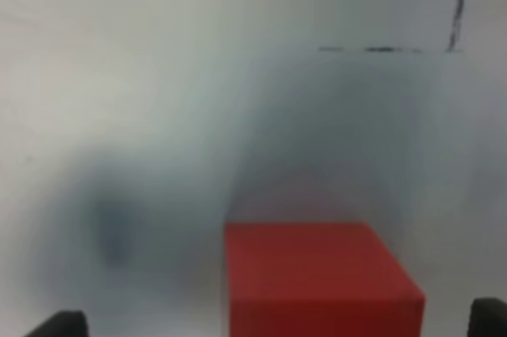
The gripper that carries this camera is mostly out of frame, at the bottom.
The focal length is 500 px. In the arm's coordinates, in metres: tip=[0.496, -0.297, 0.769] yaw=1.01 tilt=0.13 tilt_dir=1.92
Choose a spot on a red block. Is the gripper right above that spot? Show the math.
Red block: pixel (326, 308)
Where the gripper would land: (272, 333)
Error right in the picture ≈ 0.009 m
Error up in the picture ≈ 0.014 m
Picture right, in the arm's axes = (cos(yaw), sin(yaw)) = (cos(1.01), sin(1.01)) = (0.532, 0.847)
Picture up, in the arm's axes = (-sin(yaw), cos(yaw)) = (-0.847, 0.532)
Move = error right * picture right + error up * picture up = 0.009 * (0.532, 0.847) + 0.014 * (-0.847, 0.532) = (-0.007, 0.015) m
Goal = tip + move = (0.496, -0.297) + (-0.007, 0.015) = (0.489, -0.282) m
Length of the move = sqrt((-0.007)^2 + 0.015^2) = 0.017 m
Lined up (within 0.02 m)? 0.017 < 0.02, so yes
